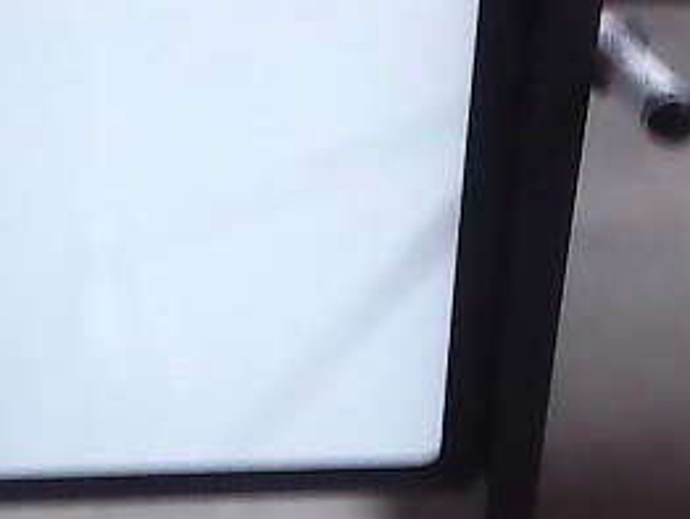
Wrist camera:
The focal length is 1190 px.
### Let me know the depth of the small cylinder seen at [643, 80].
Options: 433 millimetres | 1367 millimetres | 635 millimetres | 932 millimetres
433 millimetres

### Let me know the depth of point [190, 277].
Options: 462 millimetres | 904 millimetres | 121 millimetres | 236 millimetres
462 millimetres

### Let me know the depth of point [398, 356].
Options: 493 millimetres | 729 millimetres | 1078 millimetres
493 millimetres

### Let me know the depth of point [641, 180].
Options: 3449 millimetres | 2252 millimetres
2252 millimetres

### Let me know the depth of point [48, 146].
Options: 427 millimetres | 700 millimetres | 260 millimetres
427 millimetres

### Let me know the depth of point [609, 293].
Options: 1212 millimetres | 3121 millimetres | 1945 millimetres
1945 millimetres

